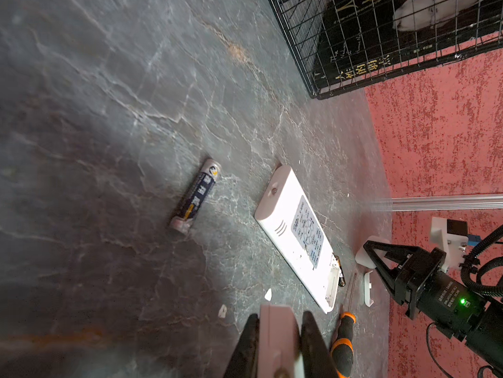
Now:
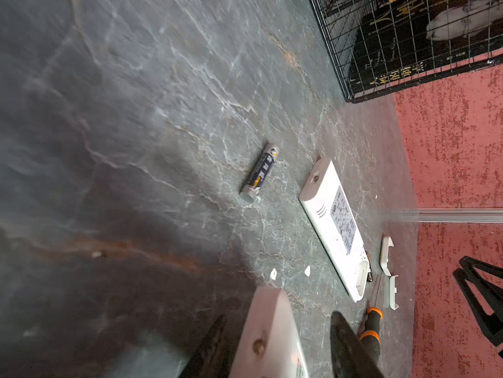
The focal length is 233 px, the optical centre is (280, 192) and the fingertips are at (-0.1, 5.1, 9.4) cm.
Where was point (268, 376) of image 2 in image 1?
out of view
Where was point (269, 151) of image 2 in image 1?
[207, 170]
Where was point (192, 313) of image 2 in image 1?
out of view
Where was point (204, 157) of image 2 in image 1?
[106, 190]
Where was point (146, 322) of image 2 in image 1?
out of view
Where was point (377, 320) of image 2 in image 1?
[350, 326]
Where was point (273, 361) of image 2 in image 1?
out of view
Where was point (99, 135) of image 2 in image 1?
out of view
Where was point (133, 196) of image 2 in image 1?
out of view
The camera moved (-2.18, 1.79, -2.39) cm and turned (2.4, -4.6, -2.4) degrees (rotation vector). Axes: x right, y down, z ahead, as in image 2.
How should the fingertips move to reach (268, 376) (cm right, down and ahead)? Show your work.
Match in image 1: out of view, so can't triangulate
Depth ~ 7.8 cm
Right of the camera ~ -0.4 cm
Down from the camera ~ 5.7 cm
From the fingertips = (right, down, depth) - fingertips = (-0.4, 5.7, 7.8) - (-0.1, 5.1, 9.4) = (-0.3, 0.6, -1.6) cm
Between the fingers? yes
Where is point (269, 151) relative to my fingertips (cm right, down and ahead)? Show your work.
Match in image 1: (207, 170)
Lens distortion: small
Corrected for the turn = (207, 170) rotated by (-2.4, 4.6, 2.4) degrees = (228, 178)
Parallax in x = 228 - 269 = -41 px
Pixels from centre = 228 - 280 = -52 px
Depth = (focal length * move right - pixels from centre * move ahead) / parallax = (233 * (-2.18) - (-52) * (-2.39)) / (-41) = (-507.94 - 124.28) / (-41) = -632.22 / (-41) = 15.4 cm
Right of the camera ~ -0.7 cm
Down from the camera ~ -2.5 cm
From the fingertips = (right, down, depth) - fingertips = (-0.7, -2.5, 15.4) - (-0.1, 5.1, 9.4) = (-0.6, -7.6, 6.0) cm
Between the fingers? no
